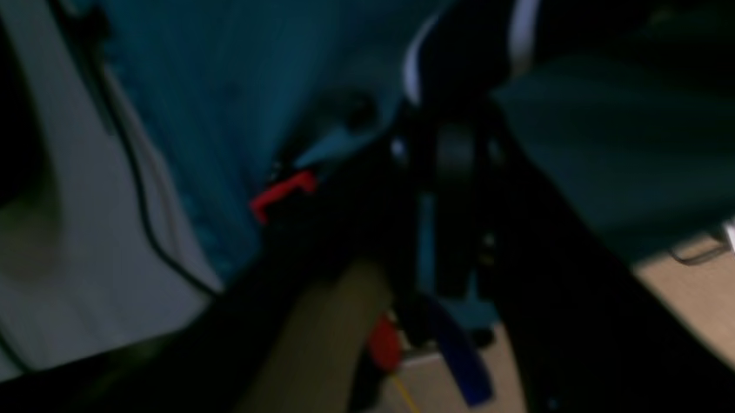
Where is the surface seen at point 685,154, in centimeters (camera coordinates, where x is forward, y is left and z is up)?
(15.1, -11.3, 1.8)

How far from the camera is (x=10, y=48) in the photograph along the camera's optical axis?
21.8cm

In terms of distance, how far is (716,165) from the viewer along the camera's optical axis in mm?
149

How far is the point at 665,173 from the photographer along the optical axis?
0.512 feet

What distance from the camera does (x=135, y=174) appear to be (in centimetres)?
22.6

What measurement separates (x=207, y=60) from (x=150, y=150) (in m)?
0.051

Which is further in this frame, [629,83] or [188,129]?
[188,129]

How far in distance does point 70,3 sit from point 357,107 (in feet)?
0.398

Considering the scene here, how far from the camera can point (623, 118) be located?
153 mm

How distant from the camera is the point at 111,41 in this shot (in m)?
0.202

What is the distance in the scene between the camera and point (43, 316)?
282 millimetres

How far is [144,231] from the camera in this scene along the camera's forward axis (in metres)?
0.238

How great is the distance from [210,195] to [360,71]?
8.9cm

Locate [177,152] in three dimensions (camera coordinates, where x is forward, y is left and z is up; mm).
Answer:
(214, 79, 23)

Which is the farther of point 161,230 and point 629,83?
point 161,230

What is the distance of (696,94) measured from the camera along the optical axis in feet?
0.465

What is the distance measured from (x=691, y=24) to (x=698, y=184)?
0.187 ft

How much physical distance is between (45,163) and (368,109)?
15.6 centimetres

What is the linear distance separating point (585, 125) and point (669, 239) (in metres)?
0.056

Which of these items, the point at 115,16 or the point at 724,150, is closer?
the point at 724,150

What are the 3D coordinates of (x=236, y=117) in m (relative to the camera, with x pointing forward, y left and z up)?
(0.199, 0.051, 0.036)
